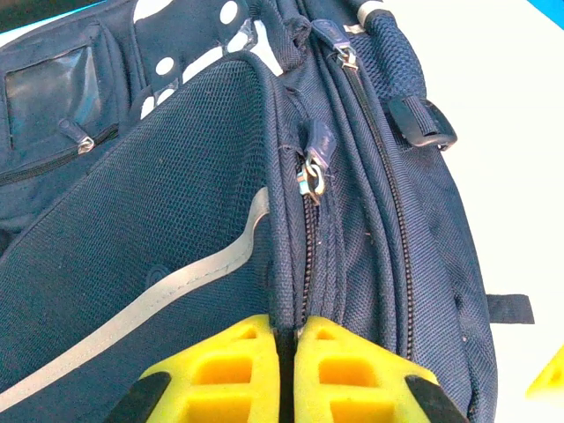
Please tell me the depth of point [171, 239] as seen from the camera. Roughly is fine.
126 millimeters
Please tell me the depth of the backpack at [176, 264] as seen from the camera. Roughly is fine.
124 millimeters
Please tell me the depth of point [285, 285] as seen from the camera. Roughly is fine.
82 millimeters
Please tell me the depth of point [211, 161] as seen from the camera. Roughly is fine.
118 millimeters
